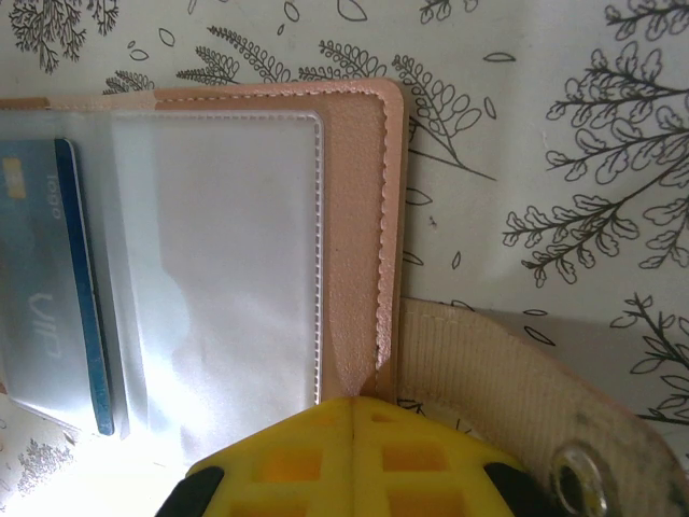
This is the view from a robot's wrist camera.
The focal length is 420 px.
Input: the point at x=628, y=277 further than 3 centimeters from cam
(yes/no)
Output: yes
